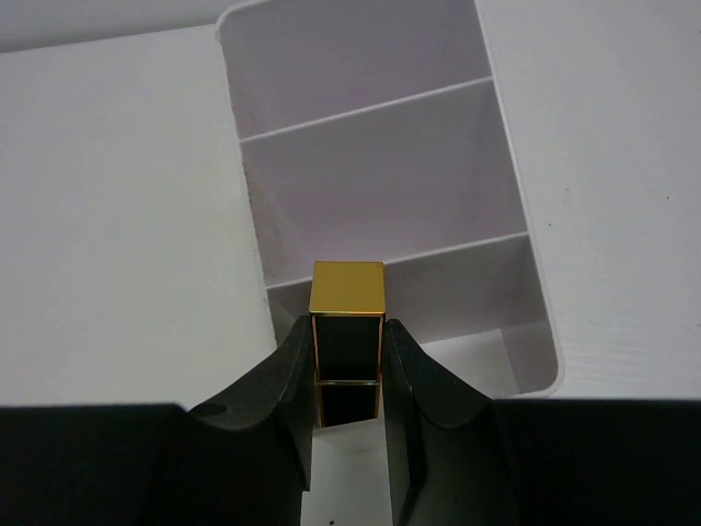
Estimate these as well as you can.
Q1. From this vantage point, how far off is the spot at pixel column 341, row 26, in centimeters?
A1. Its depth is about 16.7 centimeters.

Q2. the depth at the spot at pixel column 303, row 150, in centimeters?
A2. Looks like 16.7 centimeters.

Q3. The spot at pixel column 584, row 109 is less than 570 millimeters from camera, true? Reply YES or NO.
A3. YES.

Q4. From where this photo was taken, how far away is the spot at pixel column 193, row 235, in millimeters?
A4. I'd estimate 294 millimeters.

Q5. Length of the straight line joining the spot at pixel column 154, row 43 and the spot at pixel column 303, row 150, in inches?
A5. ~14.0 inches

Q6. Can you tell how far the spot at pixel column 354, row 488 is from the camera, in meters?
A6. 0.202 meters.

